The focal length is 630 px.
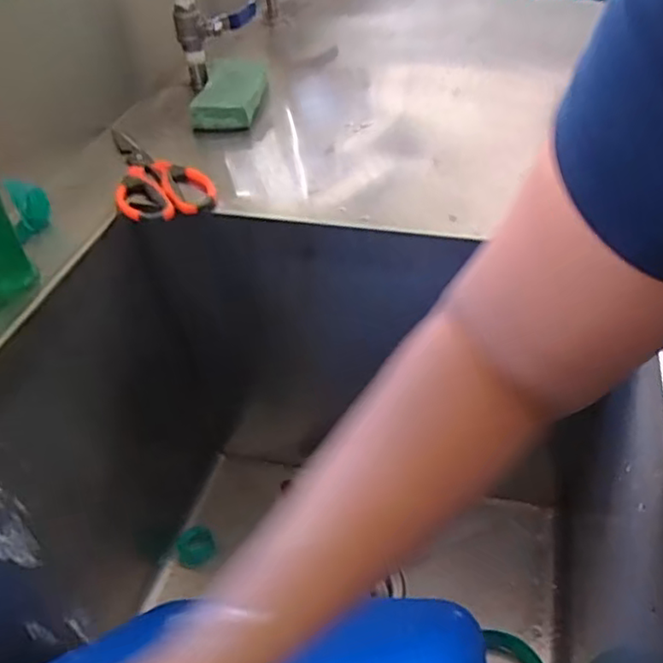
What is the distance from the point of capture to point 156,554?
2.513 feet

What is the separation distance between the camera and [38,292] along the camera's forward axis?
52.3 centimetres

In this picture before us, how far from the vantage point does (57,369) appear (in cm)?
77.2

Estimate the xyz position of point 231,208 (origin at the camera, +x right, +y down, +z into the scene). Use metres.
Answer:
(-0.090, -0.110, 0.603)

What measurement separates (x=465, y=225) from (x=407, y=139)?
17.7 cm

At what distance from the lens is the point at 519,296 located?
0.30 metres

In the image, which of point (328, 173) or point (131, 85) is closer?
point (328, 173)

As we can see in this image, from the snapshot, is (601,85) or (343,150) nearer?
(601,85)

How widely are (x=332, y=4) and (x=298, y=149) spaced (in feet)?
1.64

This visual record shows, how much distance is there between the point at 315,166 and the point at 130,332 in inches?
12.31

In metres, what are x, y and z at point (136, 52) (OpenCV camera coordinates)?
(-0.211, -0.302, 0.748)

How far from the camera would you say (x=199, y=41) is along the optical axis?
78.1cm

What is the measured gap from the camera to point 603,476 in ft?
2.46

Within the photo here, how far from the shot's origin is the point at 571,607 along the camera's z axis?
0.66m

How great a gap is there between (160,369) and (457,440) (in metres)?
0.59

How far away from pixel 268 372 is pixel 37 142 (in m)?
0.37

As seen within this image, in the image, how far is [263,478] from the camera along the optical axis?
814 mm

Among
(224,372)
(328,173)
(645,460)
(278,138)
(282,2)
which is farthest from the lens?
(282,2)

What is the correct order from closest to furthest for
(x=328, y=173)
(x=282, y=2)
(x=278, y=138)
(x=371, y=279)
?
(x=371, y=279) < (x=328, y=173) < (x=278, y=138) < (x=282, y=2)

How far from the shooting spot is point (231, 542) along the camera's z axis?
77.1cm

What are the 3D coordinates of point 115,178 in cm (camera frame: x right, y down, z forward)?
(-21.9, -15.4, 69.1)

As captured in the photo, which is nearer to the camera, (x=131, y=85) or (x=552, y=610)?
(x=552, y=610)

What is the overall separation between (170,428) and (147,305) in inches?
7.29
